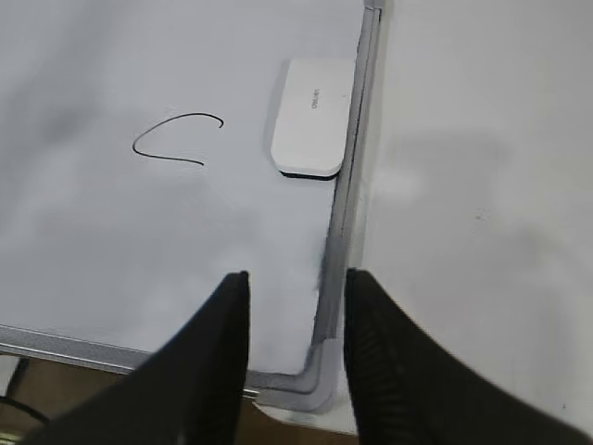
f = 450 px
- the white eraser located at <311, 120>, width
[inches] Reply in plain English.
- Width-wise, the white eraser located at <311, 120> comes in at 2.4 inches.
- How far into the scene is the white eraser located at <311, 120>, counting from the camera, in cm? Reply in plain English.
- Measured from the camera, the white eraser located at <311, 120> is 39.4 centimeters away.
